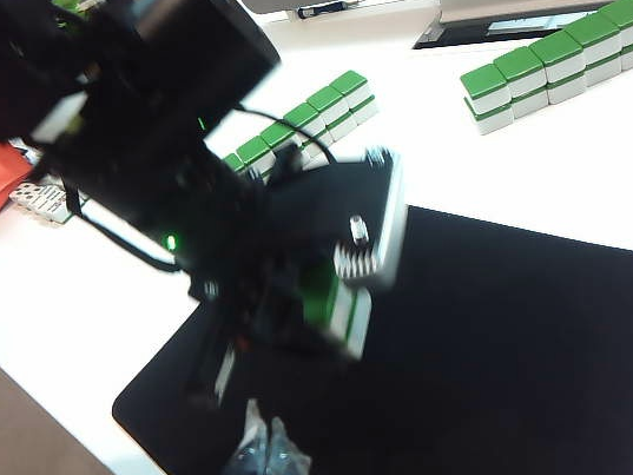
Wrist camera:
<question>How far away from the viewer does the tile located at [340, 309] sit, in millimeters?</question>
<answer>~327 mm</answer>
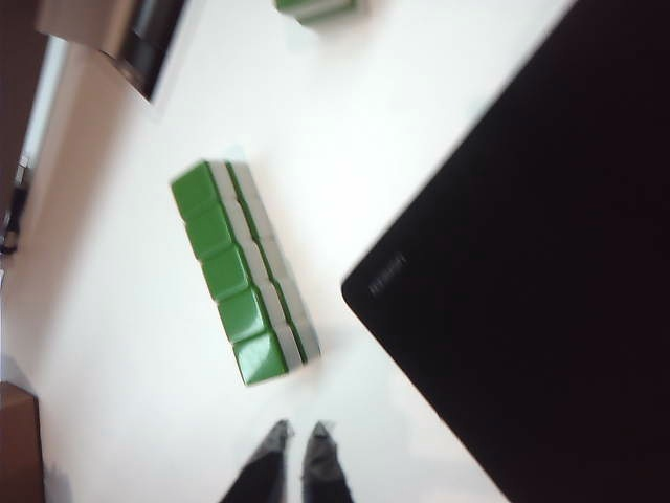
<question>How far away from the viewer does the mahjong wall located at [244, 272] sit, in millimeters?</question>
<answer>~339 mm</answer>
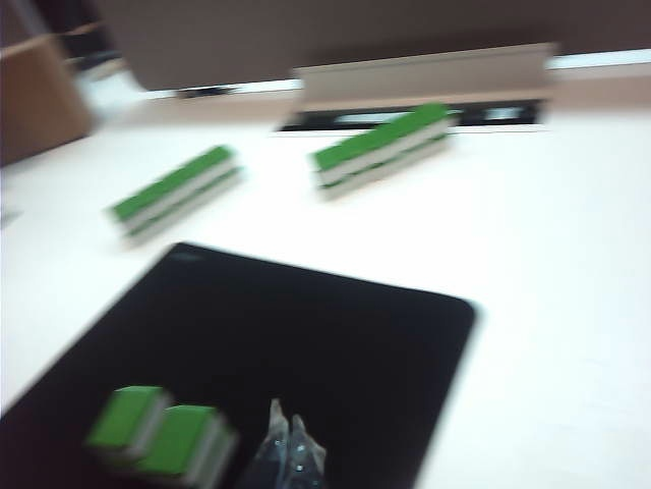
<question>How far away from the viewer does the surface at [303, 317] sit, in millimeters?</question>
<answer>~407 mm</answer>
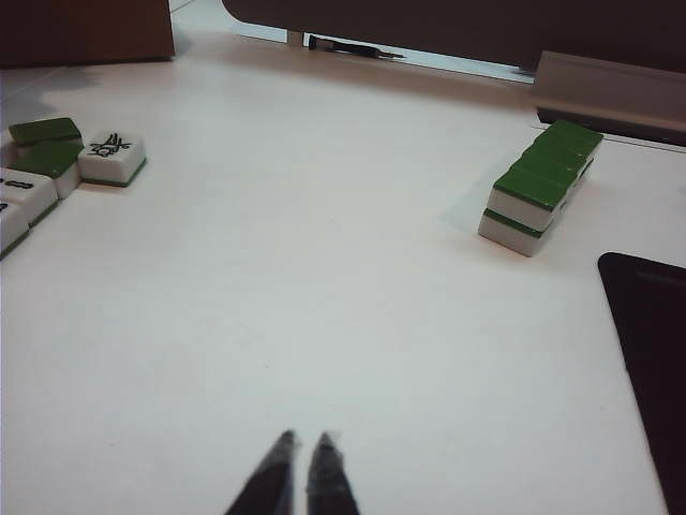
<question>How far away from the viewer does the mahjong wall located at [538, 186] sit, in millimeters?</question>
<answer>~344 mm</answer>
